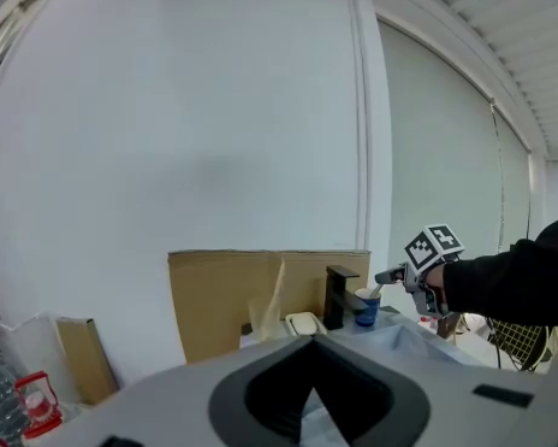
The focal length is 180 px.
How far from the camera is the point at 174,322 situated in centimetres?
48.3

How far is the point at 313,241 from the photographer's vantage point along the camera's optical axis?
544 mm

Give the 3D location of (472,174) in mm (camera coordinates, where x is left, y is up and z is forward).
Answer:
(-1339, 416, 857)

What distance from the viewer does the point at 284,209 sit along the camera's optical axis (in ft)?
1.755

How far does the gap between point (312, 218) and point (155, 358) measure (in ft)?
2.320

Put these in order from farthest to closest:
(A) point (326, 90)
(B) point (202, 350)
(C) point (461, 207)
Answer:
(C) point (461, 207) > (A) point (326, 90) > (B) point (202, 350)

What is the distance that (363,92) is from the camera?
559mm

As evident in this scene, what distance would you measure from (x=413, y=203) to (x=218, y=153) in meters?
0.887

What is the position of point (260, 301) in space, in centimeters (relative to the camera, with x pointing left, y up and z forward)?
(5.2, -20.0, 44.2)

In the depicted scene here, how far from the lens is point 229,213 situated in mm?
515

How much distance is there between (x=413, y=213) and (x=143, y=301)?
3.847 ft

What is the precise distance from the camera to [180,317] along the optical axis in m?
0.469

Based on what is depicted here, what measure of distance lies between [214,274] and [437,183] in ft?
3.840

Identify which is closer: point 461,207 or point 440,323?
point 440,323

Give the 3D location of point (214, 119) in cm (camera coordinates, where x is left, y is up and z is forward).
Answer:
(19.3, 30.4, 50.6)

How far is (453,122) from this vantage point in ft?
2.739

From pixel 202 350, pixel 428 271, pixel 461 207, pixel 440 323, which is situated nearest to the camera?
pixel 428 271

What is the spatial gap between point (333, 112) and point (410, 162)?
533 millimetres

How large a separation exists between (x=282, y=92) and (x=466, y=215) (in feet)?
4.324

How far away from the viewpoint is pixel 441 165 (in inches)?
31.63

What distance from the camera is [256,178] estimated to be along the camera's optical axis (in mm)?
525

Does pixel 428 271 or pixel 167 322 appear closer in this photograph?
pixel 428 271
